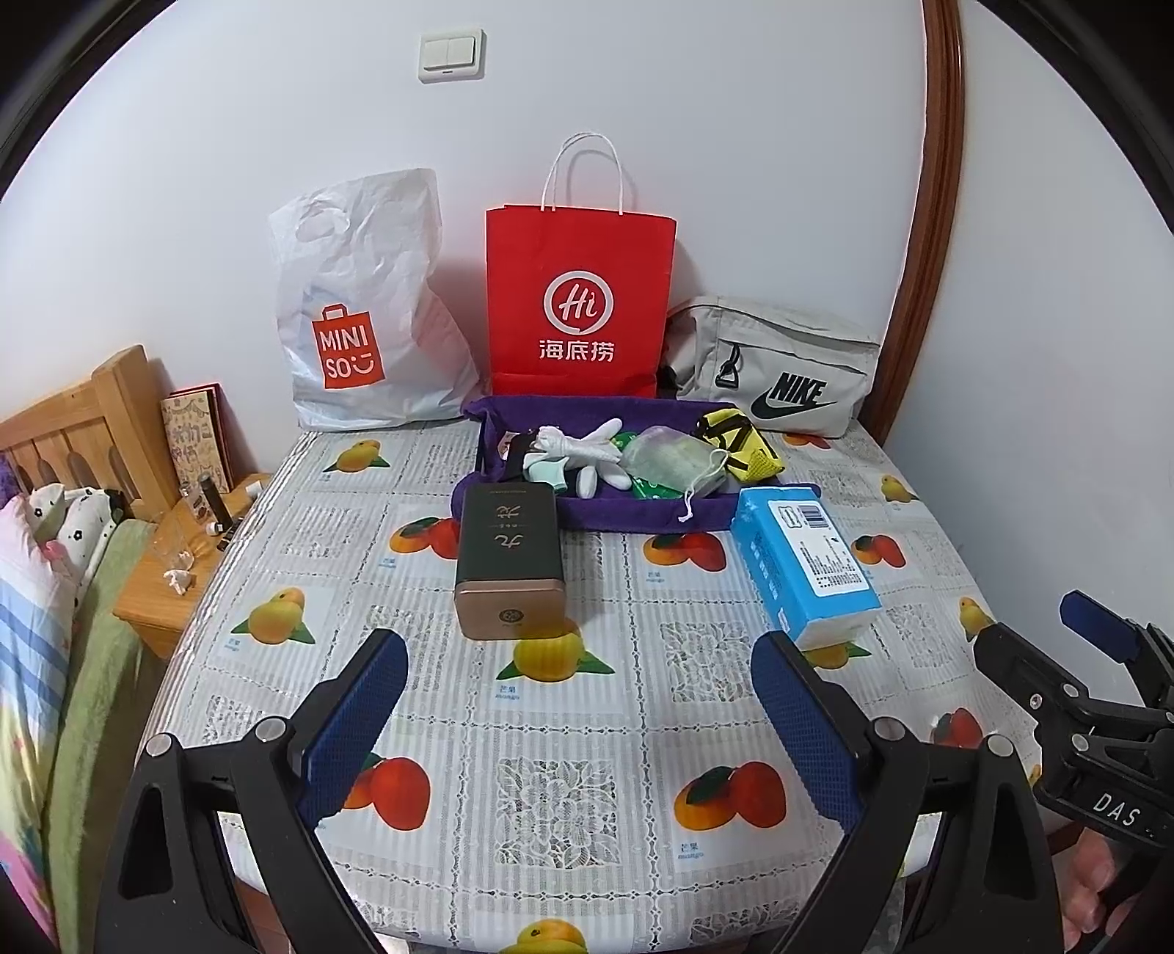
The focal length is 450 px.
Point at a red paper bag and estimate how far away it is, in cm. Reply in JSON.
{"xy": [580, 294], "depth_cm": 50.6}
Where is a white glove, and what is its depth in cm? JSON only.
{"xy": [591, 448], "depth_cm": 44.6}
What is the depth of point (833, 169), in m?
0.477
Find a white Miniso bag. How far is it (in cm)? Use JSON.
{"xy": [360, 309], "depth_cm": 41.4}
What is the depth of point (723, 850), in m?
0.222
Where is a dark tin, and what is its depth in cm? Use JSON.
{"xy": [508, 558], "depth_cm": 32.5}
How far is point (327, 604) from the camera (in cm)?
34.5
